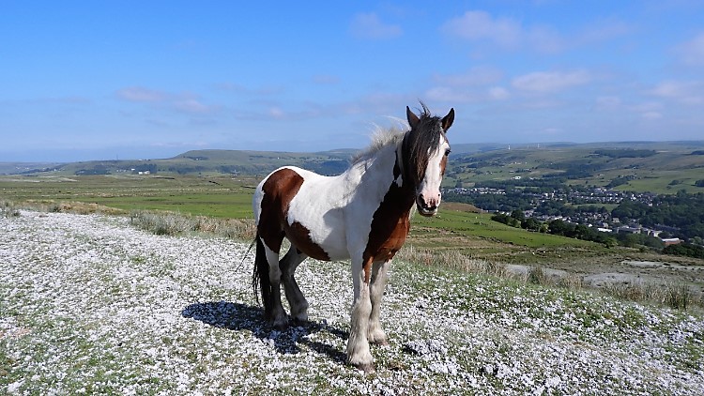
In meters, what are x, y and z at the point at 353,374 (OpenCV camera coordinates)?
(0.02, 2.42, 5.56)

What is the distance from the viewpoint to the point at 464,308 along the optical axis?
8805 mm

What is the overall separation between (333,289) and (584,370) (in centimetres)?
540

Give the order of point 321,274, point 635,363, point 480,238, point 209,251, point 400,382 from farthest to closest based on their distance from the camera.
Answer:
point 480,238, point 209,251, point 321,274, point 635,363, point 400,382

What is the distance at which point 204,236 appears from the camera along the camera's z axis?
53.9 ft

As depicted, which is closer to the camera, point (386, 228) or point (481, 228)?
point (386, 228)

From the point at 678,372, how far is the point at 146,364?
25.9 feet

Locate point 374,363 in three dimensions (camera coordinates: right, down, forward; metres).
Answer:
(0.34, 2.41, 5.92)

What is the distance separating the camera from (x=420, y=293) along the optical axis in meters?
9.68

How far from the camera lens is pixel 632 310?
8.74m

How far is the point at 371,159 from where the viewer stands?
5930 millimetres

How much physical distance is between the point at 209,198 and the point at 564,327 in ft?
226

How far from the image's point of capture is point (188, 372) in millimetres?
5418

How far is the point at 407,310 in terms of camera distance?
27.8 ft

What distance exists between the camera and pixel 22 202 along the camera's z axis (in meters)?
29.5

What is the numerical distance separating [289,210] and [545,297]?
21.4ft

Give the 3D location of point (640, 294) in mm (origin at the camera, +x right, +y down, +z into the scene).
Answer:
(7445, 2482, 10484)

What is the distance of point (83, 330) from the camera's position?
658 centimetres

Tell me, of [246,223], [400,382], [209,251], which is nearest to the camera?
[400,382]

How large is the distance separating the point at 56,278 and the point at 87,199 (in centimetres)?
6216

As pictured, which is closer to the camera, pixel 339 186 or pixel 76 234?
pixel 339 186

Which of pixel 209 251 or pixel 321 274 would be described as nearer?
pixel 321 274

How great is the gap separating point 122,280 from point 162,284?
1.01m
